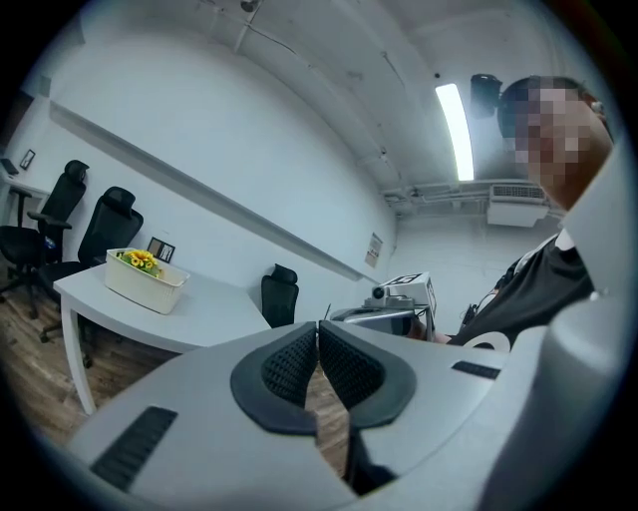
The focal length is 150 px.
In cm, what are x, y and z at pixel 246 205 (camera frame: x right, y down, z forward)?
(-61.0, -39.5, 118.9)

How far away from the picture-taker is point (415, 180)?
6.856ft

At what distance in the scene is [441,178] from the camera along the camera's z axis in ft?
5.943

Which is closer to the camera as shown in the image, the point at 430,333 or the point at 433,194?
the point at 430,333

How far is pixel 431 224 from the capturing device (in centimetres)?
246.5

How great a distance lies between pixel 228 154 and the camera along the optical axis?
103.6cm

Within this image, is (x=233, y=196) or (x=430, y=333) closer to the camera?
(x=430, y=333)

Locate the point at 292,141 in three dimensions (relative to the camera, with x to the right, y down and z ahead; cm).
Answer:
(-27.1, -117.1, 138.3)

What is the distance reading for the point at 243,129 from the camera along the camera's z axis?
1.066m

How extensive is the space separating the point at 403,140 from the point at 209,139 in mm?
2219

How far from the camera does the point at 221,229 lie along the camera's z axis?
120.4 cm

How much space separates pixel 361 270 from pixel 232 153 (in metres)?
2.180

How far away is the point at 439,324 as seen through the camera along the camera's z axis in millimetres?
1742

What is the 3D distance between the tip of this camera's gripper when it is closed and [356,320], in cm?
3.4

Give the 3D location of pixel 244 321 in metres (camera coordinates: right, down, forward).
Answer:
(-0.395, 0.382, 0.722)

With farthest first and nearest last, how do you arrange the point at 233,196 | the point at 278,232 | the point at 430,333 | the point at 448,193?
the point at 448,193, the point at 278,232, the point at 233,196, the point at 430,333

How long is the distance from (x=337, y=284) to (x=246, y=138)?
205.9cm

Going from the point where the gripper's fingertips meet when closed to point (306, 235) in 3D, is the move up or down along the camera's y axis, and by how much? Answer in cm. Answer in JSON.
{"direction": "up", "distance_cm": 22.6}

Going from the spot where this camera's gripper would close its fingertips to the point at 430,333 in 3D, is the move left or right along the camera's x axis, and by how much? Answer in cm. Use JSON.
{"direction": "right", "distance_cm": 14.2}

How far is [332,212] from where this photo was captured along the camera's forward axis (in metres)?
1.797

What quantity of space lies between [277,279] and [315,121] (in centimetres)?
194.2

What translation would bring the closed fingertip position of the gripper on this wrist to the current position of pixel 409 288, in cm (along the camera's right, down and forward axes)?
(11.8, -0.1, 7.7)

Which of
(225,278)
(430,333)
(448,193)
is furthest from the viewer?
(448,193)

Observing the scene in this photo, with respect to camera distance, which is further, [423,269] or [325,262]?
[423,269]

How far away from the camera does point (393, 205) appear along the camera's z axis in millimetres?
2697

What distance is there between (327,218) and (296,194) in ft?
1.550

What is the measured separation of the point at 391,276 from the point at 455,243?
1.290m
